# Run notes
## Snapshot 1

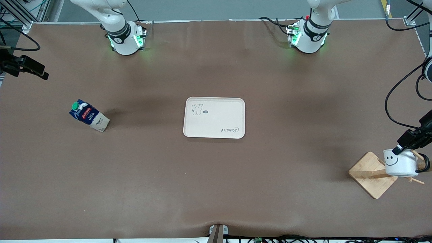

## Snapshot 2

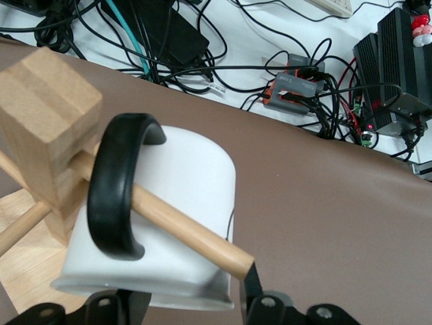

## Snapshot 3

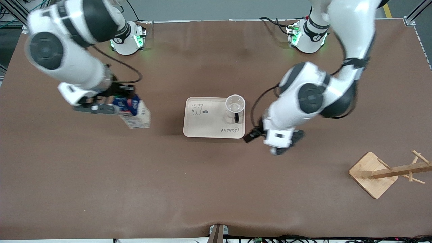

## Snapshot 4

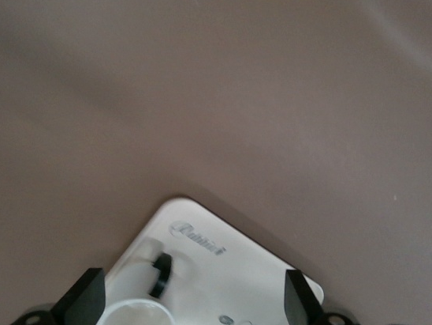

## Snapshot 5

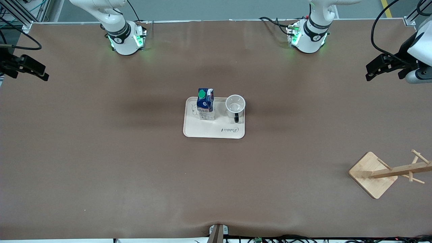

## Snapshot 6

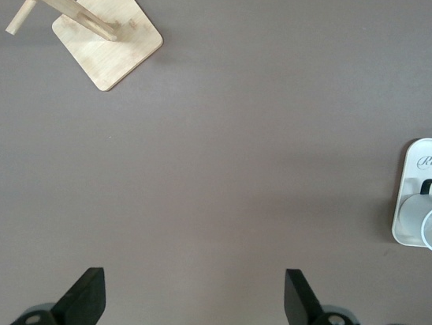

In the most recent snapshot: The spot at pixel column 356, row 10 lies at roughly 572 mm from the camera.
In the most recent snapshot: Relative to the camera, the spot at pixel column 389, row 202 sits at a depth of 623 mm.
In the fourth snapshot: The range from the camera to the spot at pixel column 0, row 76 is 343 mm.
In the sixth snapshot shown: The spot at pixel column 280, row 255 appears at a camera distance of 649 mm.
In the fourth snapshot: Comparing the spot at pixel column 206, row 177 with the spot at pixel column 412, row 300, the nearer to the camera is the spot at pixel column 206, row 177.
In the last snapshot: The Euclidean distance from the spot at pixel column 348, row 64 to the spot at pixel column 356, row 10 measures 96 mm.
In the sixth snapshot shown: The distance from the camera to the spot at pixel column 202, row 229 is 649 mm.
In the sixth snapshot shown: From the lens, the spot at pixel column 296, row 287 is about 128 mm away.
